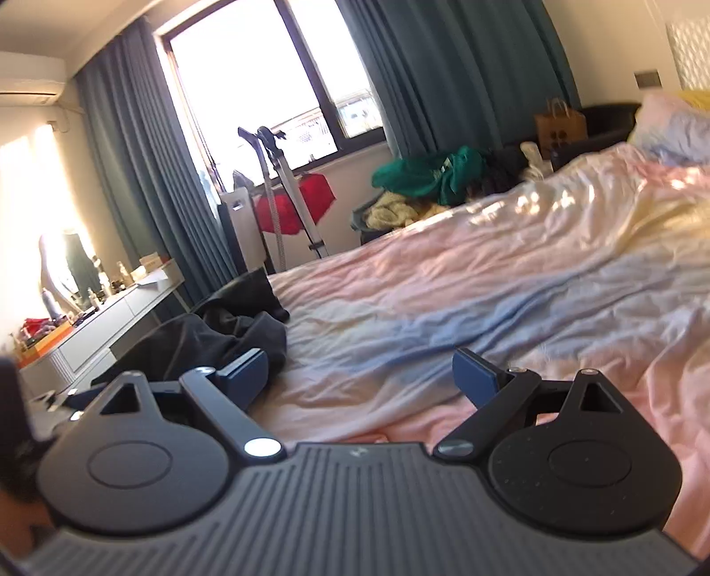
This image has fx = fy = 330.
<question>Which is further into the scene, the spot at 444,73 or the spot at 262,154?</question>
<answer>spot at 444,73</answer>
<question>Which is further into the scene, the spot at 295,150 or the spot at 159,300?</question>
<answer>spot at 295,150</answer>
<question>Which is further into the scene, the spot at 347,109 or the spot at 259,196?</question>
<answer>spot at 347,109</answer>
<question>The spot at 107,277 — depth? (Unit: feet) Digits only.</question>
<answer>5.3</answer>
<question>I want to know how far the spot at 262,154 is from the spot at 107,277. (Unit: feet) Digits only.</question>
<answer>4.3</answer>
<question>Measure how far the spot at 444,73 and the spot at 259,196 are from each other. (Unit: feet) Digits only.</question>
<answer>3.9</answer>
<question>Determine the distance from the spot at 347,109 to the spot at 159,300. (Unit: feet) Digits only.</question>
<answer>5.1</answer>
